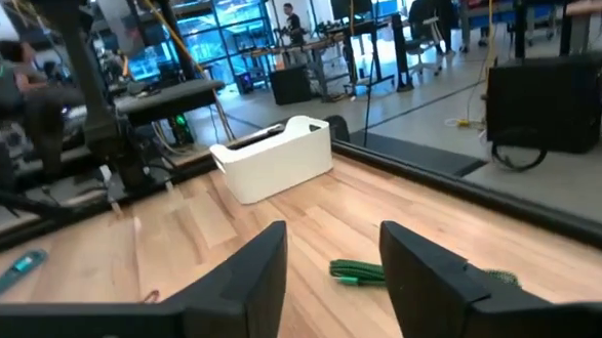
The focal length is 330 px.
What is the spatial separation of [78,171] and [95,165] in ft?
0.16

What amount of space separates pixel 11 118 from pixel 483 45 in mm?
6014

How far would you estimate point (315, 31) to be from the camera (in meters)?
4.86

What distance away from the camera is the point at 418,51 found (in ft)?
15.05

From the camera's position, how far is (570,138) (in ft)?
6.54

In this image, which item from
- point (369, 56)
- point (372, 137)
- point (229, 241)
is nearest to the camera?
point (229, 241)

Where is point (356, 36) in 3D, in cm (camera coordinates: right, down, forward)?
(75.8, -181.0, 452.6)

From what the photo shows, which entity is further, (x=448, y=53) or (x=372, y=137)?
(x=448, y=53)

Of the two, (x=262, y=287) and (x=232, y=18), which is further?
(x=232, y=18)

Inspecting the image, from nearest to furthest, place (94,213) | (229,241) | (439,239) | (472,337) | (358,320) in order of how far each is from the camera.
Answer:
(472,337) → (358,320) → (439,239) → (229,241) → (94,213)

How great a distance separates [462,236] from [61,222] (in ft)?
2.28

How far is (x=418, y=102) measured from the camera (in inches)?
151.36

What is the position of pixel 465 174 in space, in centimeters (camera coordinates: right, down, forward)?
(106.2, 3.7, 211.4)

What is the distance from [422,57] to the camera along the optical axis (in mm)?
4895

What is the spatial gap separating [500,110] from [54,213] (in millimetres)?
2482

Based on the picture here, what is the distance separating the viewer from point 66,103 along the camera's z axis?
1.372 ft

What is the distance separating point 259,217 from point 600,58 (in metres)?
2.37

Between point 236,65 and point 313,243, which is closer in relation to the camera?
point 313,243

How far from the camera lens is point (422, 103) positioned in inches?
148.42

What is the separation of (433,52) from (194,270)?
532.0cm

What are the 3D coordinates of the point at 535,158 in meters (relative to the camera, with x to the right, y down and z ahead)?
(1.512, -0.069, 2.085)

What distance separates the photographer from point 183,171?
72.6 centimetres

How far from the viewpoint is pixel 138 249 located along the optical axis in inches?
19.54
